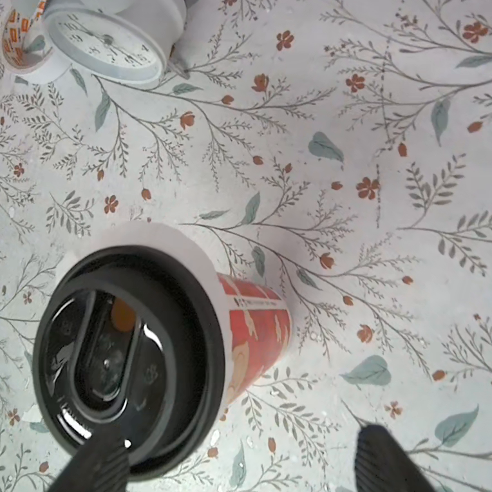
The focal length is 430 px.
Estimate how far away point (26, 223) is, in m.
0.450
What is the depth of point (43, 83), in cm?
47.4
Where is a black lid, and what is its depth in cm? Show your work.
Location: (131, 340)
Endpoints: (41, 321), (220, 394)
Apparent size = √((220 − 41)² + (394 − 321)²) = 193 px
True size ≈ 8.0 cm
Distance = focal length × true size ÷ apparent size = 430 × 8.0 ÷ 193 = 17.8 cm
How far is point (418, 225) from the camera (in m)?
0.316
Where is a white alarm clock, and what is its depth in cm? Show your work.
Location: (100, 13)
Endpoints: (12, 10), (186, 11)
Apparent size = √((186 − 12)² + (11 − 10)²) = 174 px
True size ≈ 13.3 cm
Distance = focal length × true size ÷ apparent size = 430 × 13.3 ÷ 174 = 32.9 cm
